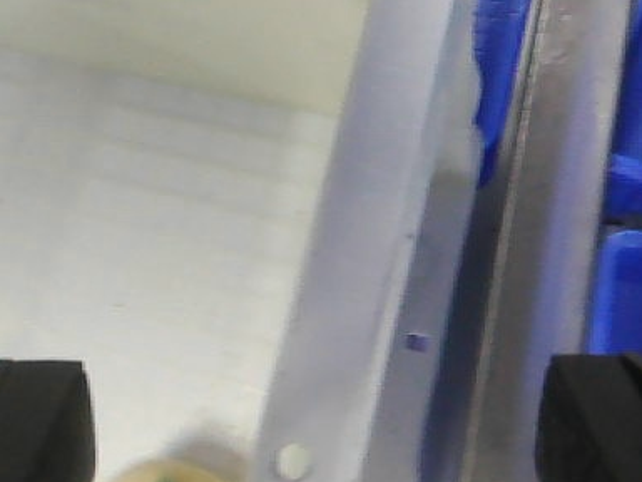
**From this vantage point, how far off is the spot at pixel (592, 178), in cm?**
35 cm

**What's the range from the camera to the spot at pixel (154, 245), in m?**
0.38 m

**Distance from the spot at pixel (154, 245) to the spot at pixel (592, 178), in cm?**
20 cm

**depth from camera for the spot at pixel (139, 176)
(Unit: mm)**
394 mm

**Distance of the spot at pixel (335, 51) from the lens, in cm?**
31 cm

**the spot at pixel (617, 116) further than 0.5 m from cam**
no

